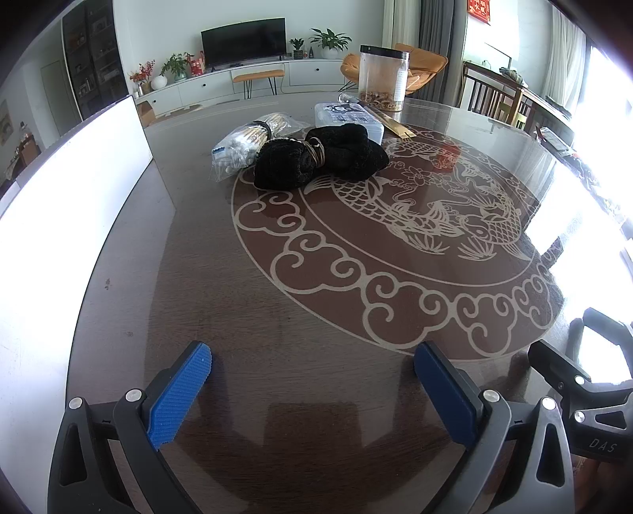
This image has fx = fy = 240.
direct distance pixel x=131, y=118–the round table at x=245, y=316 ... 0.28 m
direct distance pixel x=480, y=125–pixel x=335, y=411 ... 0.59 m
direct distance pixel x=510, y=212–pixel x=167, y=104 ... 3.09 m
direct distance pixel x=487, y=274–pixel x=155, y=311 ... 0.22 m
pixel x=487, y=274 camera distance ... 0.14 m
the round table at x=245, y=316 z-depth ... 0.13 m
